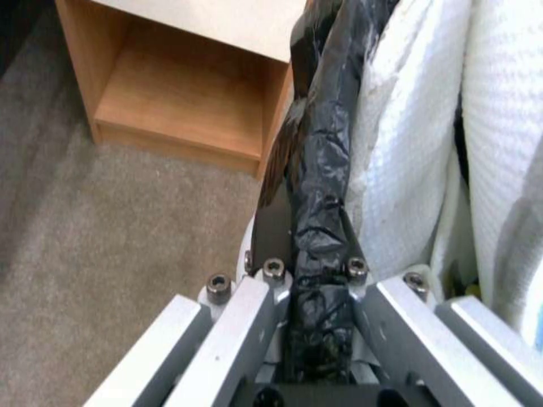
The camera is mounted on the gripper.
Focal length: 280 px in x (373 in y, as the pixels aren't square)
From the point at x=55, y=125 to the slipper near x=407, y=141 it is 0.744m.
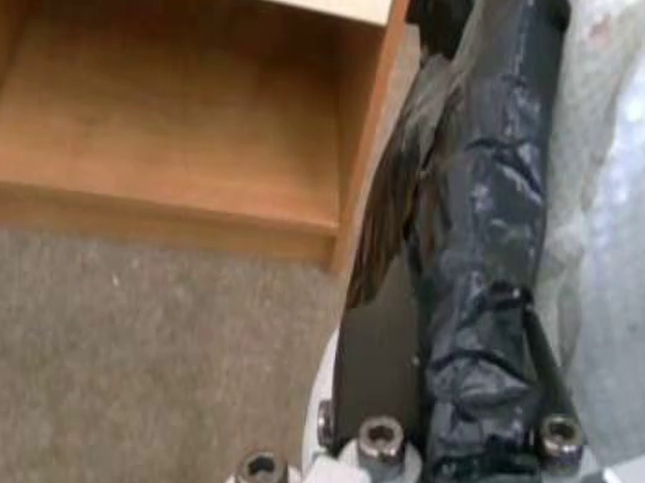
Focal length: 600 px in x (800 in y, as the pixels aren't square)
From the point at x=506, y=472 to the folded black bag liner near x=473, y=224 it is 0.031m.
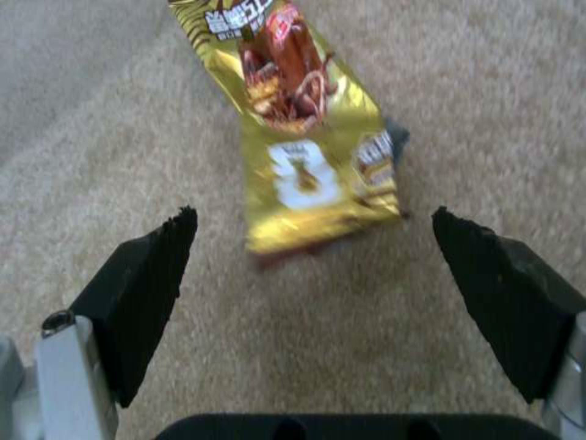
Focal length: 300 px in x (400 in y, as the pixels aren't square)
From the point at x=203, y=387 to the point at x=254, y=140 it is 0.090m.
